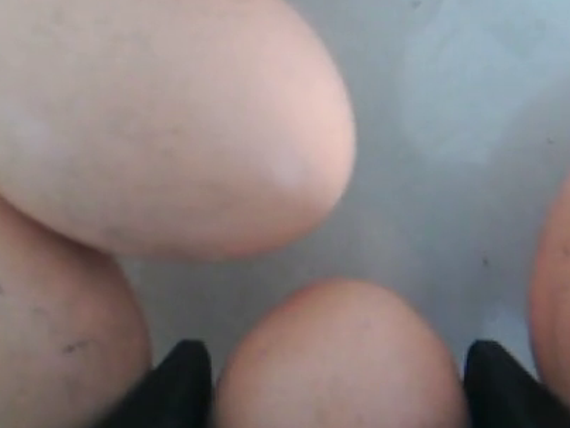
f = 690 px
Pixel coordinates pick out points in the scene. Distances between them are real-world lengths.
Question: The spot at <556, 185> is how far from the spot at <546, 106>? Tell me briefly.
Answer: Roughly 1.5 centimeters.

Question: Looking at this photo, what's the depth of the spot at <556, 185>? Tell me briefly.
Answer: Estimated at 12.5 centimeters.

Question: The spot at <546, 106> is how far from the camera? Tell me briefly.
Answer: I'd estimate 12.2 centimeters.

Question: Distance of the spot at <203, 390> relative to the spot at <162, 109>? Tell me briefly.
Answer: 4.7 centimeters

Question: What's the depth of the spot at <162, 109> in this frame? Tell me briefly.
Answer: Looks like 8.2 centimeters.

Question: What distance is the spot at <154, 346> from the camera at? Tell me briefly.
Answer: 13.5 centimeters or so.

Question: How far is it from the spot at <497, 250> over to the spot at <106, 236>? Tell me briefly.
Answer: About 7.3 centimeters, straight-line.

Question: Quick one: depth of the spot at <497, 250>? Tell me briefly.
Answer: Roughly 12.8 centimeters.

